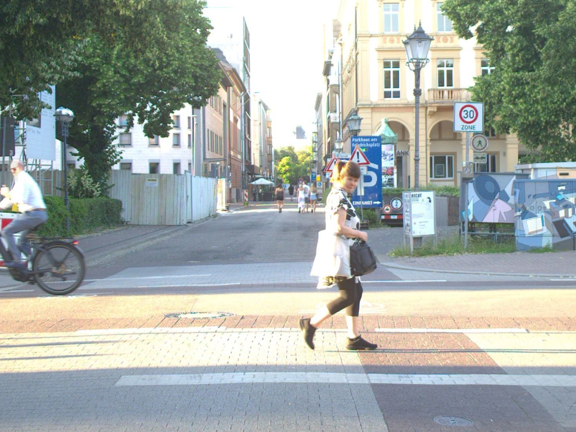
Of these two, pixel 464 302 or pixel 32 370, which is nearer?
pixel 32 370

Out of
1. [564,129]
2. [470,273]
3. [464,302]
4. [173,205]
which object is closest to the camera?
[464,302]

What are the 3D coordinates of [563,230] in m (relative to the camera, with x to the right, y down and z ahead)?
(5.38, 0.28, 26.68)

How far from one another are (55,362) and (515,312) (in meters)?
5.64

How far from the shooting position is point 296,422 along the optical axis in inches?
342

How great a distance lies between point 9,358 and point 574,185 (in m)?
16.7

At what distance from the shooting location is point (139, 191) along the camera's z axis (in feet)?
177

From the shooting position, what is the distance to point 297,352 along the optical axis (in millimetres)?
12089

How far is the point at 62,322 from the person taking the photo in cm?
1477

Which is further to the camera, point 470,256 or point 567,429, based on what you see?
point 470,256

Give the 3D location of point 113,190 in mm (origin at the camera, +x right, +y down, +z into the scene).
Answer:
(-6539, -944, 51473)

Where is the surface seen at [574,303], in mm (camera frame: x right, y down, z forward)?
(3376, 1025, 16071)

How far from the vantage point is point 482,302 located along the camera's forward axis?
1612 cm

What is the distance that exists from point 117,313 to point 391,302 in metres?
3.24

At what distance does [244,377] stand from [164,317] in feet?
14.7

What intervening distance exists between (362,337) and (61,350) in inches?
109

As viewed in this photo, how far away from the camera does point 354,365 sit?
11.4 meters

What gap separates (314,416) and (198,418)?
756 mm

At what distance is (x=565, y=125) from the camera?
5904 cm

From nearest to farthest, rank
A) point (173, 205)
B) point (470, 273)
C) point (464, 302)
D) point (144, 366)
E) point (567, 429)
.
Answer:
point (567, 429) < point (144, 366) < point (464, 302) < point (470, 273) < point (173, 205)

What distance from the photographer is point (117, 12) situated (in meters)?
25.5

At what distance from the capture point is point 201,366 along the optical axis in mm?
11407

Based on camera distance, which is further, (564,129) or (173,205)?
(564,129)
